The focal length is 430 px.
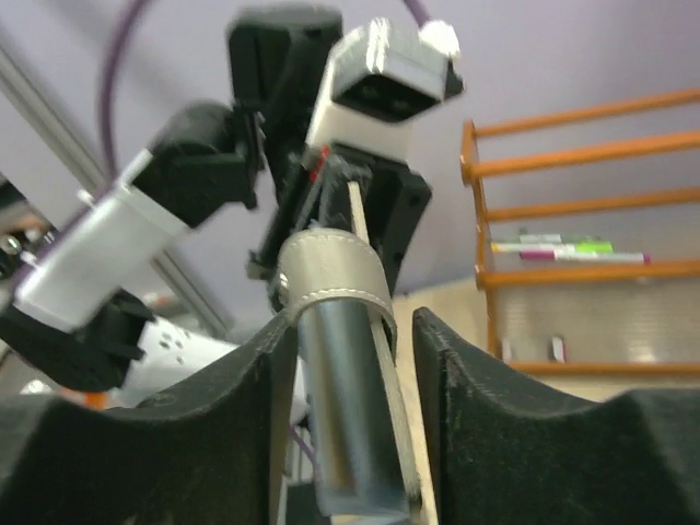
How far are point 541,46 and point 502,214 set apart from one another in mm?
221

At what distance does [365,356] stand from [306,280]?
0.032 m

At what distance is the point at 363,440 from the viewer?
108 mm

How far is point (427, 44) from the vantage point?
0.189m

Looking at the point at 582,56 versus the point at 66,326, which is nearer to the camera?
the point at 66,326

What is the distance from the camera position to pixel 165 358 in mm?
441

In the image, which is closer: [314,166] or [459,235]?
[314,166]

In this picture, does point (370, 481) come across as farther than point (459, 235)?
No

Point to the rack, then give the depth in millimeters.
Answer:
[572, 206], 580 millimeters

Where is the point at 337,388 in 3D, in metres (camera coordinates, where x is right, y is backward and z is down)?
(-0.005, -0.116, 0.033)

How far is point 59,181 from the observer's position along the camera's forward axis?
25.14 inches

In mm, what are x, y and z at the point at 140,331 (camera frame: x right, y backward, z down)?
(-223, -439, 65)

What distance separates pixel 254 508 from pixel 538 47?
0.619m

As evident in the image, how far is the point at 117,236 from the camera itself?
0.321 metres

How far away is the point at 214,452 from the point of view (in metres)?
0.064

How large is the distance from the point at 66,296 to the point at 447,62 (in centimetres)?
34.9

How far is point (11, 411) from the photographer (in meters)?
0.033

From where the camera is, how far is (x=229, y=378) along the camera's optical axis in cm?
8.4
